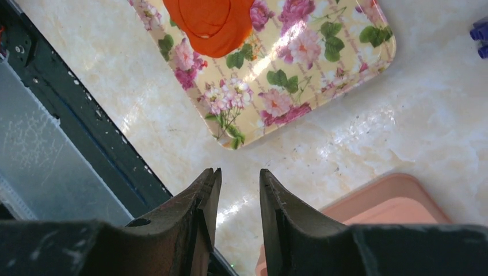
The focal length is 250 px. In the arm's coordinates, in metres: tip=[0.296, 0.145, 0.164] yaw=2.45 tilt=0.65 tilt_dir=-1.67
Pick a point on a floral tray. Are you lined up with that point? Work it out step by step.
Floral tray: pixel (317, 47)
Where the gripper would land if lowered vertically: (289, 119)
Offset right in the picture ≈ 0.023 m
Offset up in the picture ≈ 0.073 m
Picture right, in the arm's axes = (cos(yaw), sin(yaw)) = (cos(2.45), sin(2.45)) = (-0.770, 0.638)
Picture up, in the arm's axes = (-sin(yaw), cos(yaw)) = (-0.638, -0.770)
Move = offset right * picture right + offset up * picture up = 0.023 * (-0.770, 0.638) + 0.073 * (-0.638, -0.770) = (-0.064, -0.042) m
Target = tip + move = (0.296, 0.145) + (-0.064, -0.042) = (0.232, 0.103) m
Length of the move = sqrt((-0.064)^2 + (-0.042)^2) = 0.077 m
Lined up (within 0.02 m)? 0.077 >= 0.02, so no
